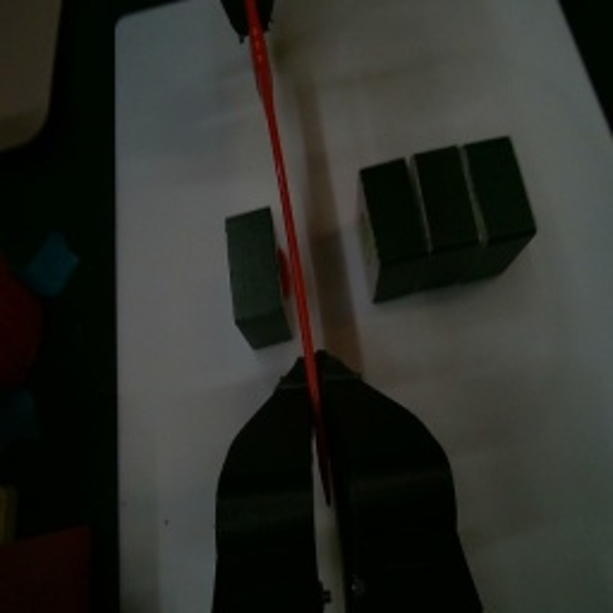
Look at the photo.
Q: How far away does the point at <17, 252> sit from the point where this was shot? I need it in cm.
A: 20.1
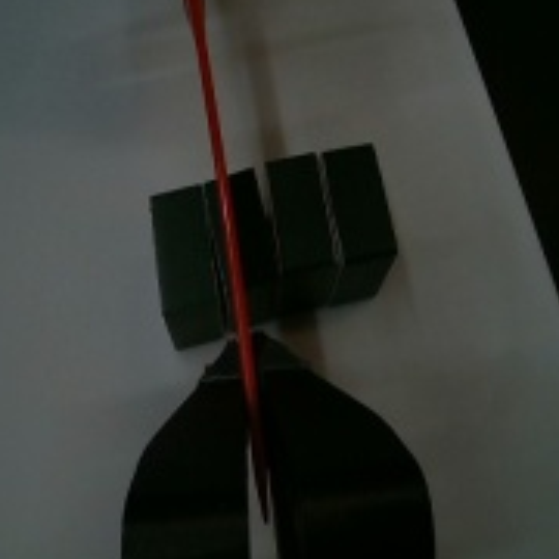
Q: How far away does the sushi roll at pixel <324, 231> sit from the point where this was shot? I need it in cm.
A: 16.1
